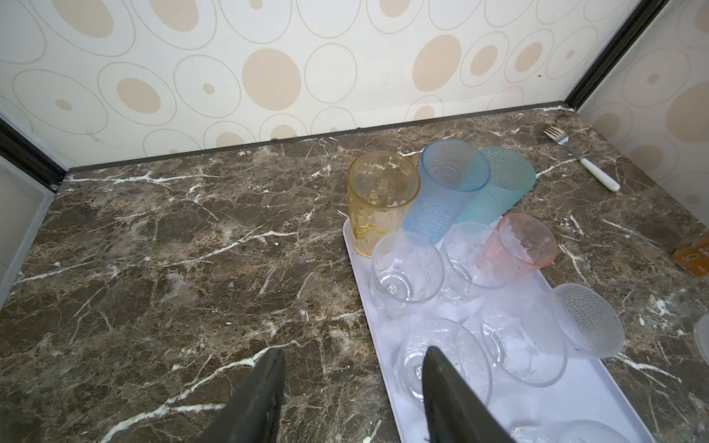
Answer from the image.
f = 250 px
Prompt: If you stretched a string from pixel (x=78, y=43) straight to pixel (x=276, y=106), how long would it be, in cm?
Response: The estimated distance from pixel (x=276, y=106) to pixel (x=78, y=43) is 28.1 cm.

Prompt: whats closer to the camera pixel (x=637, y=426) or pixel (x=640, y=269)
Response: In this photo, of pixel (x=637, y=426) and pixel (x=640, y=269), the one closer to the camera is pixel (x=637, y=426).

Prompt: is pixel (x=541, y=107) nearer to camera compared to pixel (x=276, y=106)
Response: No.

Prompt: Work out how much farther pixel (x=78, y=43) lies from the camera than pixel (x=462, y=395) does. Give it in cm.
Response: The extra depth of pixel (x=78, y=43) over pixel (x=462, y=395) is 28.7 cm.

Prompt: What distance separates pixel (x=139, y=32) from the camera, in cm?
Response: Pixel (x=139, y=32) is at a depth of 36.3 cm.

Prompt: If you measured straight from pixel (x=637, y=426) to pixel (x=541, y=107) with a ruler, what would you get, in cm?
Response: The direct distance between pixel (x=637, y=426) and pixel (x=541, y=107) works out to 63.0 cm.

